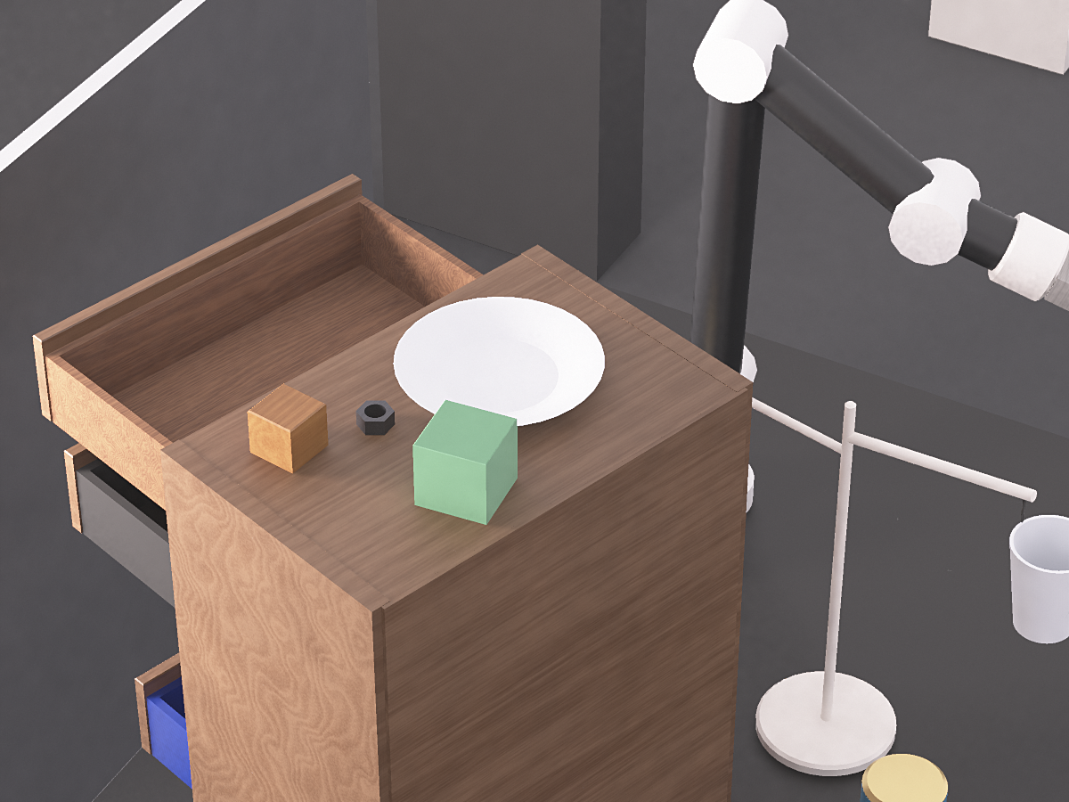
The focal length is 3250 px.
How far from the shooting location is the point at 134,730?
354.9 cm

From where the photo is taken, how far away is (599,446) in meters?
2.48

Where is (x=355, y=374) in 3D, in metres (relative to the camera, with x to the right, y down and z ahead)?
(-0.140, -0.021, 2.550)

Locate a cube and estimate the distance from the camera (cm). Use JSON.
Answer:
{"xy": [288, 428], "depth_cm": 243.2}

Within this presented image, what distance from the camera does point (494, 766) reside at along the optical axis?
2.54 m

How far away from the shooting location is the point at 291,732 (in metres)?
2.52

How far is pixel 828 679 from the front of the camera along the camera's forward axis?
9.732 feet

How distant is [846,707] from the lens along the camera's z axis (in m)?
3.01

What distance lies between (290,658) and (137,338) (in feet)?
1.18

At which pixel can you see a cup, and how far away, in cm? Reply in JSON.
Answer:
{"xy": [1040, 578], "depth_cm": 267.7}

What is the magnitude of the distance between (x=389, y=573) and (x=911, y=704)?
2.709 ft

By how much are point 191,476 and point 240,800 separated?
12.93 inches

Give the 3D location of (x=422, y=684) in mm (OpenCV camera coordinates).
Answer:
(-83, 211, 2417)

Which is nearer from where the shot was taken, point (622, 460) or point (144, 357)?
point (622, 460)

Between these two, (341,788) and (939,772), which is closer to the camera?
(341,788)

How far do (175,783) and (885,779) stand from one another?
0.65m

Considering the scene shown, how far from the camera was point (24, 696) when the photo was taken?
3309 mm

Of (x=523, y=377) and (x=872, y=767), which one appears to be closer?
(x=523, y=377)

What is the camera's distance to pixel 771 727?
9.819 ft
